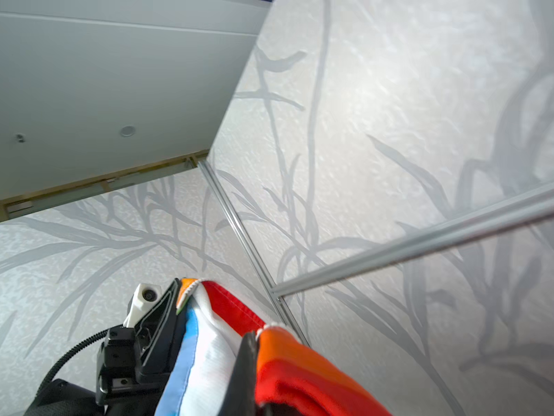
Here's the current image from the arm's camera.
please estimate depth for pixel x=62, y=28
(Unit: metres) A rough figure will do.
approximately 1.15 m
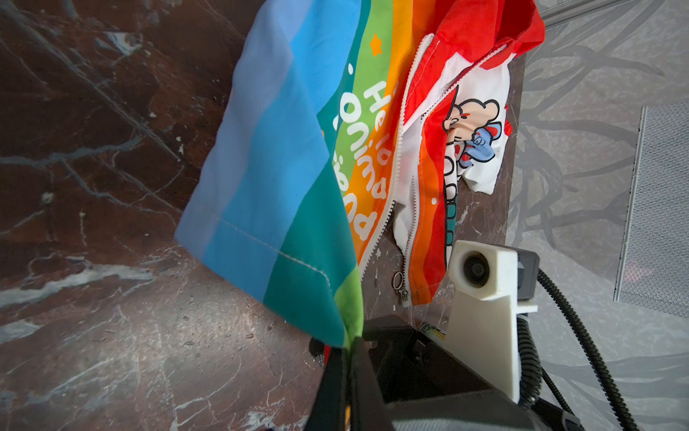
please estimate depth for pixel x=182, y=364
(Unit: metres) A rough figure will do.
approximately 0.16 m
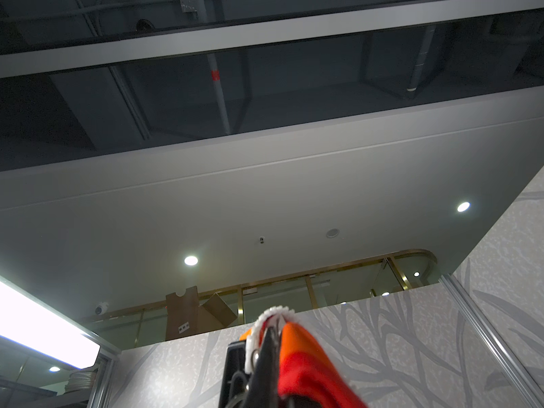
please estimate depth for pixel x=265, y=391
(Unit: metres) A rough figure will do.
approximately 0.06 m
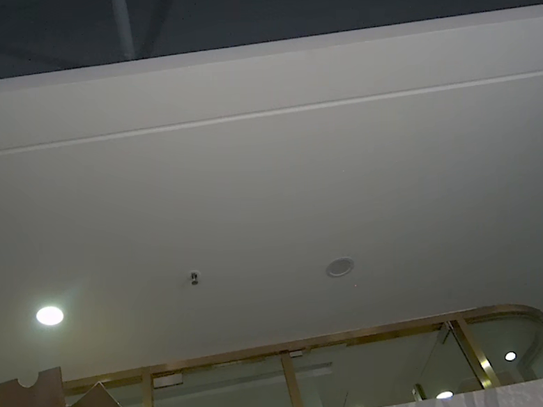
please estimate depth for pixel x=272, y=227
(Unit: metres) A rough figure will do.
approximately 2.05 m
